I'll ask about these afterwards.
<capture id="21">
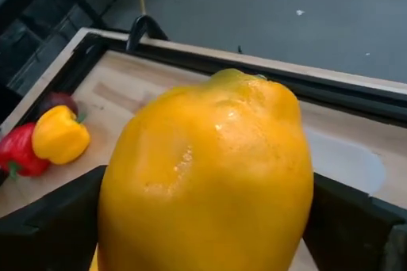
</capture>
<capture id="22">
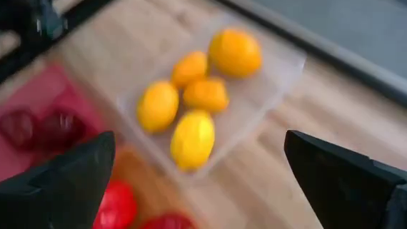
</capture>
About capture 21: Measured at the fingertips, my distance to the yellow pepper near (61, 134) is 31.5 cm.
